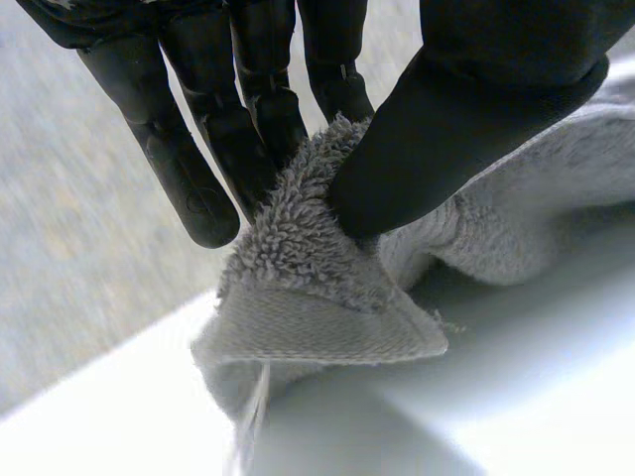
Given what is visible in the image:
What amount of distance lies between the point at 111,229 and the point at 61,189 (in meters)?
0.073

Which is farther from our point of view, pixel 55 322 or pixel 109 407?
pixel 55 322

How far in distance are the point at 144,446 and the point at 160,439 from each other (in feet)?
0.045

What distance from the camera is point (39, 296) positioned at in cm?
46.8

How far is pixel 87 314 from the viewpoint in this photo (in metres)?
0.491

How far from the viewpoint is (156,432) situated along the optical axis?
1.038ft

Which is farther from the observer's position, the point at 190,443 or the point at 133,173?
the point at 133,173

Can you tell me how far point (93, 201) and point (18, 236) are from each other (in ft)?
0.295

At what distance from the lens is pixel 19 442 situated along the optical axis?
15.47 inches

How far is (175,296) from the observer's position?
0.533m

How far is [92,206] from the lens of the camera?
1.594 ft

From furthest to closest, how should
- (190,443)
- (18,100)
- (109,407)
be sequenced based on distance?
(18,100) > (109,407) > (190,443)

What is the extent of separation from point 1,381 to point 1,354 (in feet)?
0.106

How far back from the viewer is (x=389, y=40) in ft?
2.146

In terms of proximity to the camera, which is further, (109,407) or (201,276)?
(201,276)

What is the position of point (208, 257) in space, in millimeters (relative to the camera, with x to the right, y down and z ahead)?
(-154, 23, 549)

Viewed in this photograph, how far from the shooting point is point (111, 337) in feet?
1.652

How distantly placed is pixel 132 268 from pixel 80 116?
0.198 meters

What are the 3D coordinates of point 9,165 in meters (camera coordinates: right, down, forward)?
(-0.359, -0.089, 0.448)

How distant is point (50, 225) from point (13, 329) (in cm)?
13.1

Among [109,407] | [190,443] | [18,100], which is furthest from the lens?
[18,100]

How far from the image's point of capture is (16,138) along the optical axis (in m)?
0.449

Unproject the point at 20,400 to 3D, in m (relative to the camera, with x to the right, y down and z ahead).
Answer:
(-0.360, 0.192, 0.466)
